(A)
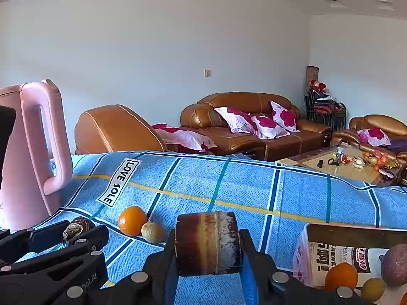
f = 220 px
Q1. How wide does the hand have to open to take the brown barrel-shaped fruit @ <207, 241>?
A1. 1.2 inches

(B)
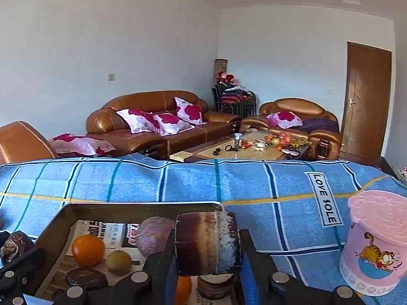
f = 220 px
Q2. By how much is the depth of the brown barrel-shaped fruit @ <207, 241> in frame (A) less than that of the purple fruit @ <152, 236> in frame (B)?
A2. 3.9 inches

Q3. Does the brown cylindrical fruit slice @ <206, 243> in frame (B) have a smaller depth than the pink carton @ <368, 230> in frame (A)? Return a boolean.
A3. true

